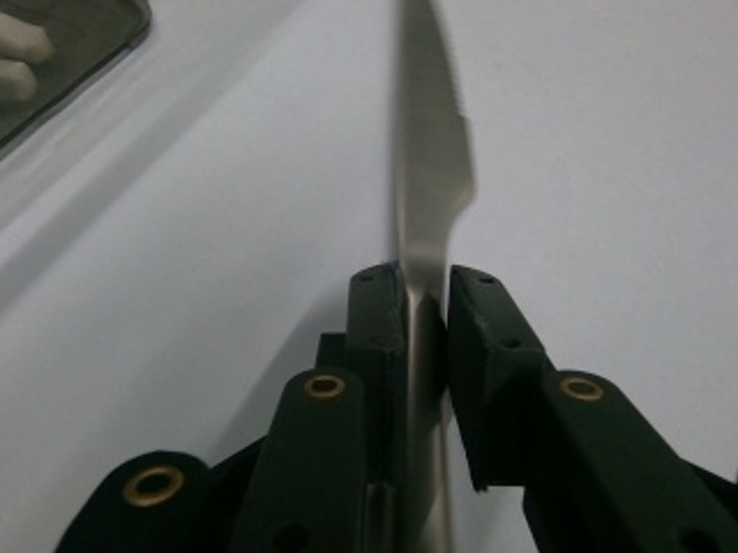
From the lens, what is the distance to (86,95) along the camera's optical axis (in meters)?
0.136

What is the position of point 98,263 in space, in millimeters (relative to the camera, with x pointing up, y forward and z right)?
(3, 116, -62)

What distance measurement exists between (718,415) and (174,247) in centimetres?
13.1

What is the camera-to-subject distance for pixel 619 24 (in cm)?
16.3

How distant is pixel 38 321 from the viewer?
0.358 ft

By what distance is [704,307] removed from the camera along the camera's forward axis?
12.2 centimetres

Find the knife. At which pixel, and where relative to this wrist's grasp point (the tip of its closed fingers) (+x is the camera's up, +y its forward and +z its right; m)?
[432,150], offset (0.039, 0.010, 0.004)

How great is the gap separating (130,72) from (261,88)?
37 millimetres

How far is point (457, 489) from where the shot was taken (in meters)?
0.083

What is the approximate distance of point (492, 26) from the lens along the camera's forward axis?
0.519 ft

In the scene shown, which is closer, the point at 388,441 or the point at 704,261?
the point at 388,441

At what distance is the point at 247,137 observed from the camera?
13.4 cm

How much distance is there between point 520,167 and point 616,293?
42mm

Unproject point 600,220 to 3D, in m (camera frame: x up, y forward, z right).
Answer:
(0.015, 0.130, 0.061)

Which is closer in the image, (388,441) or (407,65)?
(388,441)

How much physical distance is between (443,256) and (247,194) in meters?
0.054

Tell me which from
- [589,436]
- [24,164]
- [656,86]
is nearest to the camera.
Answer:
[589,436]

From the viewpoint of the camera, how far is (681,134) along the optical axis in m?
0.145
